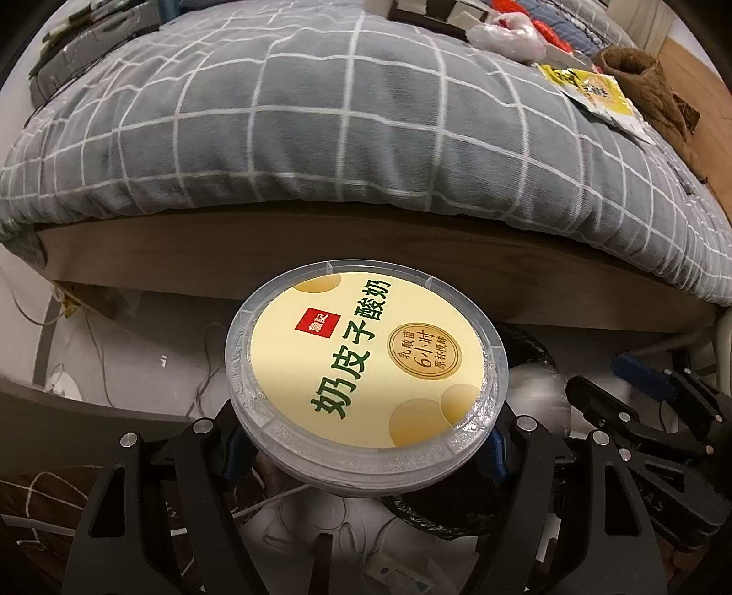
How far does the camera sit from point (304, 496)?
448 mm
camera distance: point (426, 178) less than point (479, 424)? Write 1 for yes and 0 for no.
0
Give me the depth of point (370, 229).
189 mm
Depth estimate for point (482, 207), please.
137 mm
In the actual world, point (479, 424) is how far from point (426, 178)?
114 mm
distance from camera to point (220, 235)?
201 mm
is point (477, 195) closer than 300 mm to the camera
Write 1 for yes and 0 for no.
1
